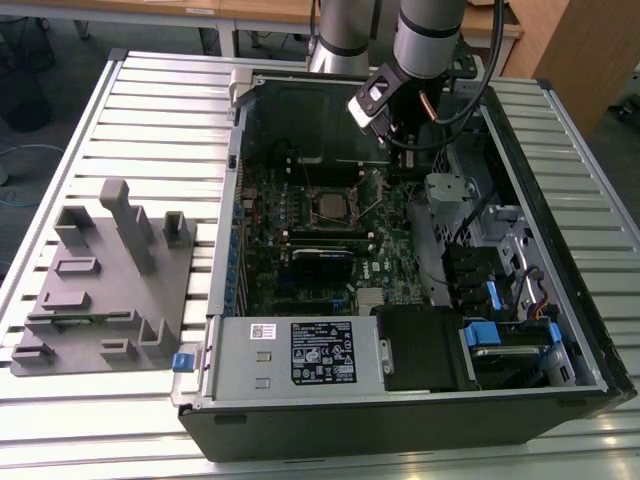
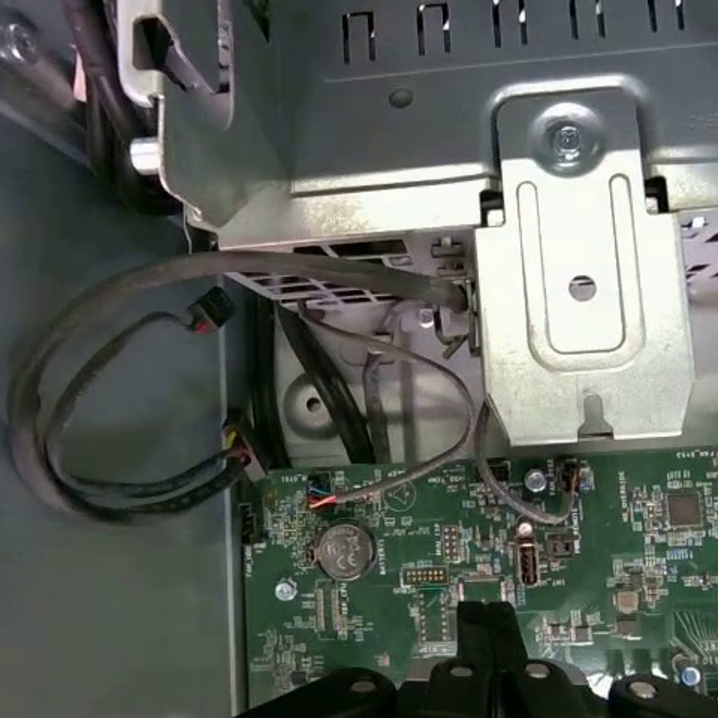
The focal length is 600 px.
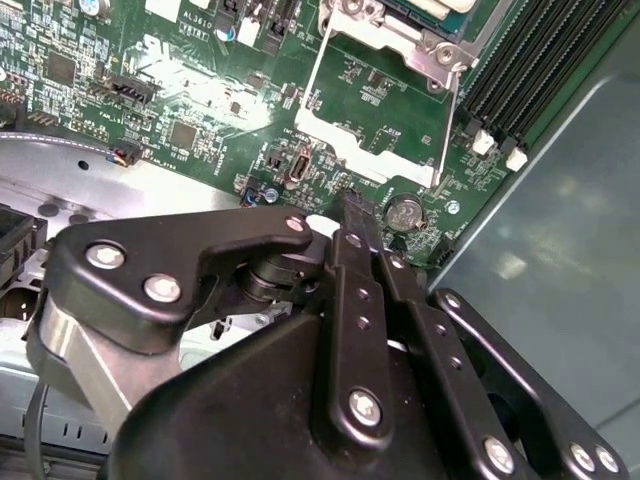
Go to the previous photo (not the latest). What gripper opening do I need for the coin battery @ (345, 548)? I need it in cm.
2.3
